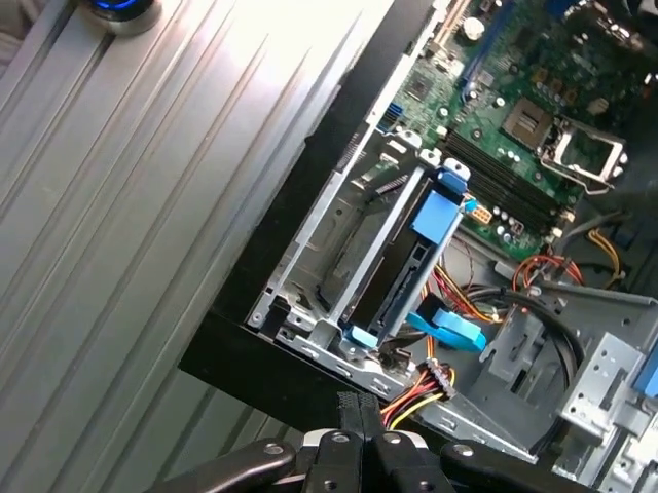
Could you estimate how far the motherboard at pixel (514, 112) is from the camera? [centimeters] Around 38.9 centimeters.
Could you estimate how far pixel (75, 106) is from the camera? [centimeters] Around 35.8 centimeters.
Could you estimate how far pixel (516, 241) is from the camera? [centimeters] Around 39.7 centimeters.
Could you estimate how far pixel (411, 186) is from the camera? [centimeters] Around 24.1 centimeters.
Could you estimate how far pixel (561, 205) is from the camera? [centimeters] Around 38.8 centimeters.
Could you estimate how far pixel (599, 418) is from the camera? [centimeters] Around 25.2 centimeters.
